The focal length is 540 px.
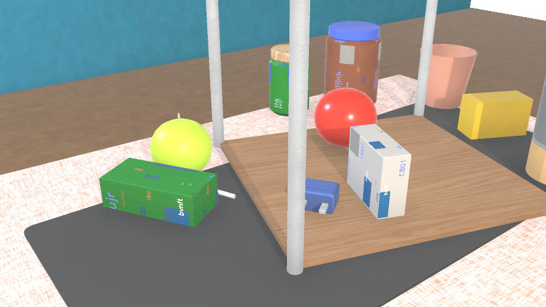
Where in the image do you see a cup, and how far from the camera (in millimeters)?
(448, 75), 809 millimeters

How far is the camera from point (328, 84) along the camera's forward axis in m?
0.844

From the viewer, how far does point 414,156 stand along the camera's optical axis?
2.210 feet

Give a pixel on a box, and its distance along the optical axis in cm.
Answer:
[159,191], 53.7 cm

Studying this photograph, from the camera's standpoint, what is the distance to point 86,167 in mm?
668

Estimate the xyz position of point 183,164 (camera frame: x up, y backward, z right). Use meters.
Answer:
(-0.013, -0.605, -0.100)

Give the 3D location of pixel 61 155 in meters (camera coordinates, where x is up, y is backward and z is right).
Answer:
(-0.009, -2.386, -0.928)

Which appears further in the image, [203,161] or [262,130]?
[262,130]

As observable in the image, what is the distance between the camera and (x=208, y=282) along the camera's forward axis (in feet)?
1.521

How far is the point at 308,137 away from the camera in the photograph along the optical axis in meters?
0.725

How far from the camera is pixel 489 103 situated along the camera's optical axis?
71.6 centimetres

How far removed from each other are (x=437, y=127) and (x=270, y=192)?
297mm

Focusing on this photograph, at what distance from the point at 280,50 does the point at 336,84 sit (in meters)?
0.107

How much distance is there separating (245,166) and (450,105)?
37.1cm

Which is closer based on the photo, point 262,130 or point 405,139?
point 405,139

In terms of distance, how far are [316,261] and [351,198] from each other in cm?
11.8

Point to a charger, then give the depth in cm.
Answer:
(321, 195), 54.3 cm

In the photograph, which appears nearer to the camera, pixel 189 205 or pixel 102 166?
pixel 189 205

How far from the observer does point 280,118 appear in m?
0.814

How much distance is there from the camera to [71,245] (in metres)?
0.514
